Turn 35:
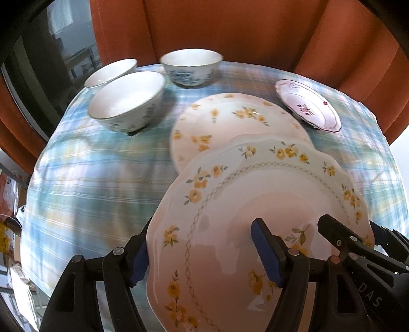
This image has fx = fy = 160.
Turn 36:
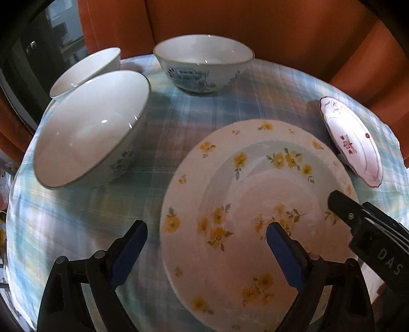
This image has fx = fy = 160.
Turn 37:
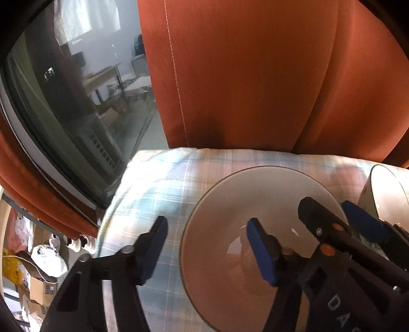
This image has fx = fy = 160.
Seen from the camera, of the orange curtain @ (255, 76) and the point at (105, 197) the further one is the point at (105, 197).
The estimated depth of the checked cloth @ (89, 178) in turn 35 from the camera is 19.3cm.
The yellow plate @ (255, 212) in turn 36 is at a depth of 13.2cm.
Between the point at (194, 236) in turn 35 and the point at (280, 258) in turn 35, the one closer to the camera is the point at (280, 258) in turn 35.
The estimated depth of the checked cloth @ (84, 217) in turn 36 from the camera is 12.4cm.
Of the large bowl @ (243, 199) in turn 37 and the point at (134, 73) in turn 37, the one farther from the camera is the point at (134, 73) in turn 37.
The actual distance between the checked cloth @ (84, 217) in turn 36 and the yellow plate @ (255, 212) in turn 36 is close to 17.0cm.
